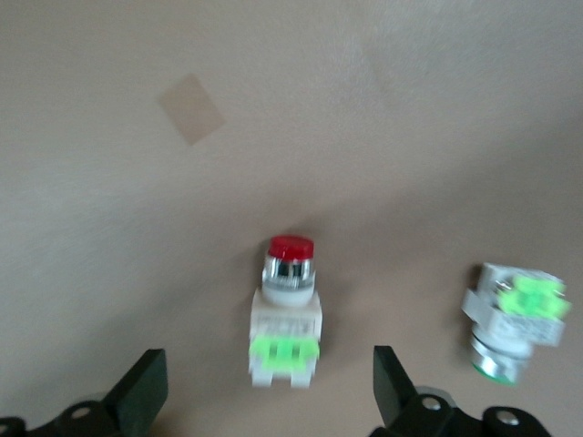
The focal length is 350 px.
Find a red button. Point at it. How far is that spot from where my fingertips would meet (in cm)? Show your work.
Where the fingertips would meet: pixel (272, 355), depth ≈ 16.4 cm
Red button: pixel (288, 248), depth ≈ 17.7 cm
Ahead = object depth − fingertip depth = 17.7 − 16.4 = 1.3 cm
Right of the fingertips ≈ 0.7 cm
Down from the fingertips ≈ -4.9 cm
Distance = √(ahead² + right² + down²) = √(1.3² + 0.7² + (-4.9)²) = 5.1 cm
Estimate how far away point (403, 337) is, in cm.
21.4
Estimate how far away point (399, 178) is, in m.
0.192
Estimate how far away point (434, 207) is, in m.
0.196
